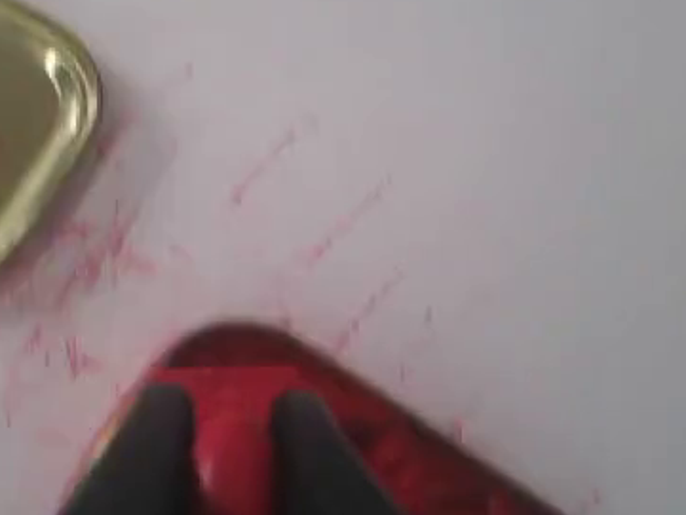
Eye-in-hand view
(1) What is the distance between the camera and the spot at pixel column 656, row 474, in centimetres? Answer in JSON.
Solution: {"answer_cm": 28.0}
(2) distance from camera to the red stamp seen at column 230, row 464, in centimetres? Answer in JSON.
Solution: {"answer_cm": 10.4}
(3) Depth to the spot at pixel column 495, row 381, please. I need it in centimetres. Answer in JSON.
Solution: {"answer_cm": 27.2}
